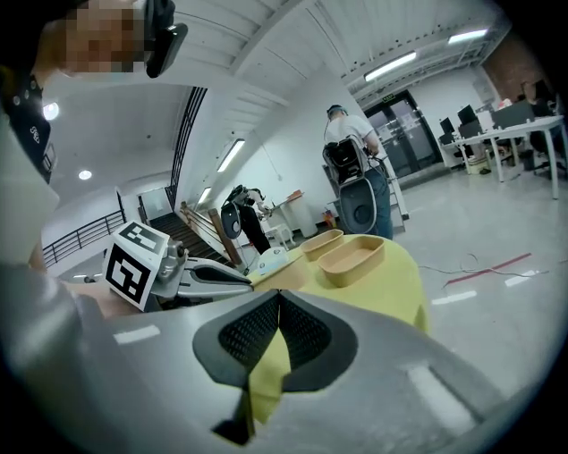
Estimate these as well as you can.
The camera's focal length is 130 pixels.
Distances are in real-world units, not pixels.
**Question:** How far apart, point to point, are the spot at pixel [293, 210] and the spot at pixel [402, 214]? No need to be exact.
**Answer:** The spot at pixel [402, 214] lies at a distance from the spot at pixel [293, 210] of about 1.7 m.

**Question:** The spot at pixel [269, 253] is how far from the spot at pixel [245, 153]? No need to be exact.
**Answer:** The distance of the spot at pixel [245, 153] from the spot at pixel [269, 253] is about 3.3 m.

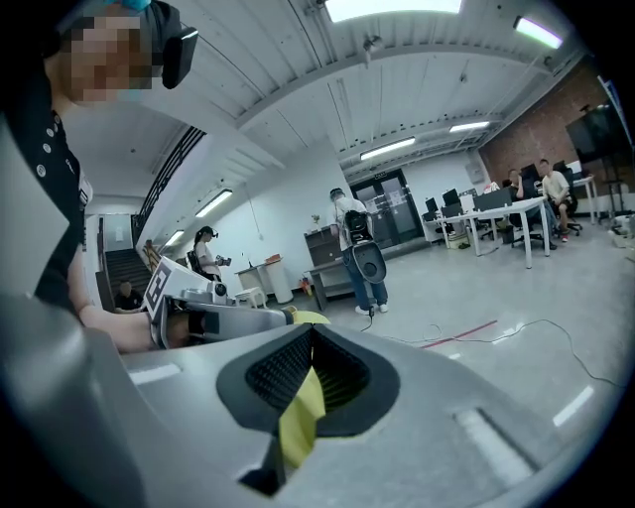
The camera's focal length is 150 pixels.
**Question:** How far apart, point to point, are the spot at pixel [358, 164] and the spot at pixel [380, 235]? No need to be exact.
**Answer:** The spot at pixel [380, 235] lies at a distance from the spot at pixel [358, 164] of about 2.2 m.

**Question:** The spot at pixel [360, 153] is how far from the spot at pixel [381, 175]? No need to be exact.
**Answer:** The distance of the spot at pixel [381, 175] from the spot at pixel [360, 153] is about 1.7 m.

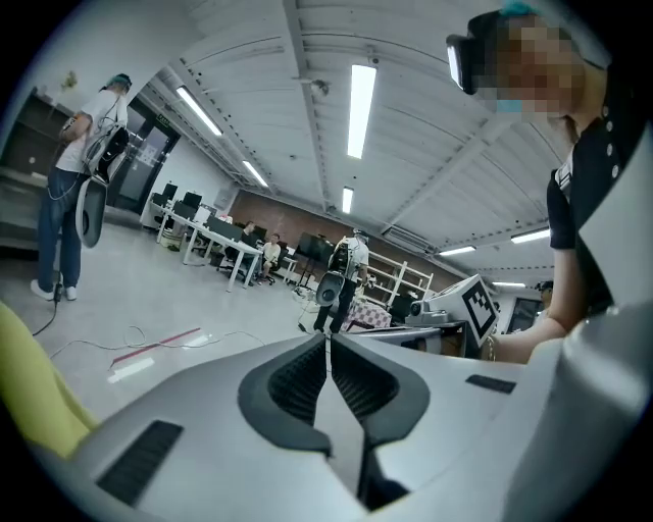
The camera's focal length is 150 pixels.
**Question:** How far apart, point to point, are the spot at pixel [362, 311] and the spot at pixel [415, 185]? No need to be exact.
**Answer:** The spot at pixel [415, 185] lies at a distance from the spot at pixel [362, 311] of about 2.3 m.

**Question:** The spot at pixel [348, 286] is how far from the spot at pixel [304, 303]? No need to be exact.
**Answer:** The distance of the spot at pixel [304, 303] from the spot at pixel [348, 286] is about 1.5 m.

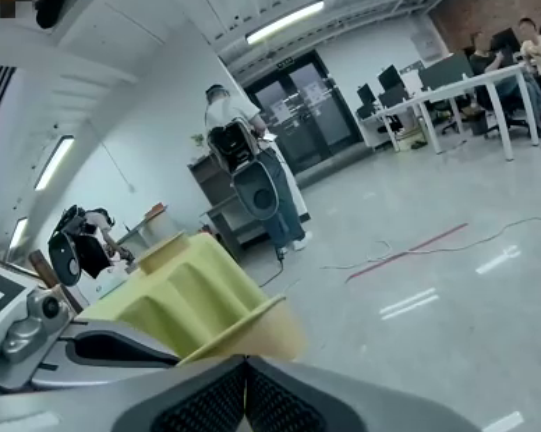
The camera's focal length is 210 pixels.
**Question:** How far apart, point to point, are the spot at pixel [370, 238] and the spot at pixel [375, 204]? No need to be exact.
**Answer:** The spot at pixel [375, 204] lies at a distance from the spot at pixel [370, 238] of about 0.7 m.

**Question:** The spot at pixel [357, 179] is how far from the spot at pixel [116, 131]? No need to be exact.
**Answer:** The distance of the spot at pixel [116, 131] from the spot at pixel [357, 179] is about 3.5 m.

